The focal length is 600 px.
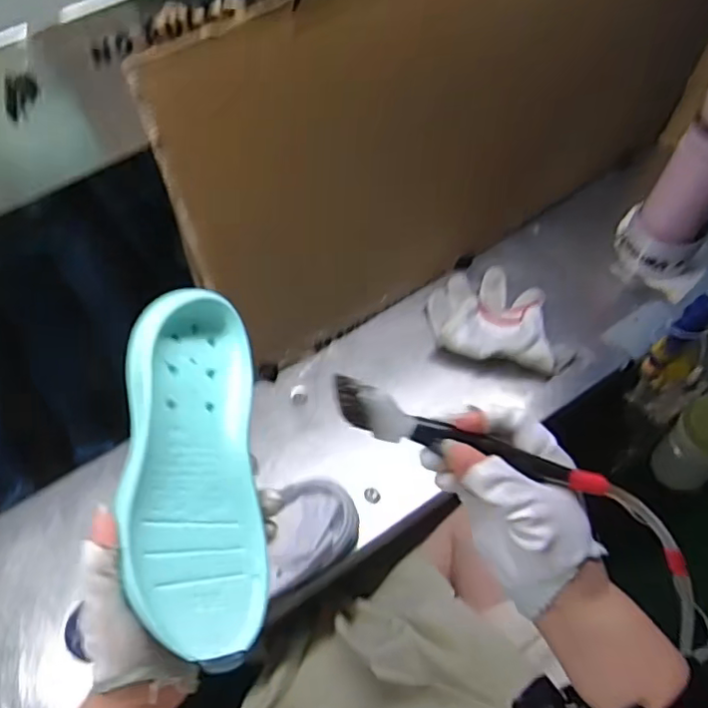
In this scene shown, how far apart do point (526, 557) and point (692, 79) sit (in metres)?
0.68

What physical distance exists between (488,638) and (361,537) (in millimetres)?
143

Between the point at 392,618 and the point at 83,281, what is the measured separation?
23.44 inches

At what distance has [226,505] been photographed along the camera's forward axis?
1.173 feet

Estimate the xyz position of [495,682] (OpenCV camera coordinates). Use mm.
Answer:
(117, 275, 507)

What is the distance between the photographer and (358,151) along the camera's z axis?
64.1cm

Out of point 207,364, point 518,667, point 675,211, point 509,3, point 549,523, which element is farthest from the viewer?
point 675,211

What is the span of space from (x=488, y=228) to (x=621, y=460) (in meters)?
0.32

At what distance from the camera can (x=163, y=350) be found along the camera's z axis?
0.36 meters

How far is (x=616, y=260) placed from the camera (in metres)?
0.76

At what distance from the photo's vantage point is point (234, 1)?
36.6cm

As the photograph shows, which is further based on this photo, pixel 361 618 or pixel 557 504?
pixel 361 618

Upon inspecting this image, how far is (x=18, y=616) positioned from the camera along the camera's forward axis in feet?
1.74

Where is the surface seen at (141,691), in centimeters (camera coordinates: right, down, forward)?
(-11.5, 18.3, 31.3)

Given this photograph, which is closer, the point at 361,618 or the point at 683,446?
the point at 361,618

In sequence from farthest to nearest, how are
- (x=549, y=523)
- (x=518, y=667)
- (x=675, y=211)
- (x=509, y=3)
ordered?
(x=675, y=211) → (x=509, y=3) → (x=518, y=667) → (x=549, y=523)

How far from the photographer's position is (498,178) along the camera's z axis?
0.73 m

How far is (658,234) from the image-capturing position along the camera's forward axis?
0.69m

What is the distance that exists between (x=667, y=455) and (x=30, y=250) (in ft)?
2.76

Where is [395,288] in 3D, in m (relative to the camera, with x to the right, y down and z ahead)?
(0.046, -0.074, 0.708)

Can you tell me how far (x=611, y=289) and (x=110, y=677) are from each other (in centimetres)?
68.7

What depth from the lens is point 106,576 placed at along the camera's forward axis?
0.31 meters

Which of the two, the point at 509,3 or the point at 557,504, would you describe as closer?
the point at 557,504
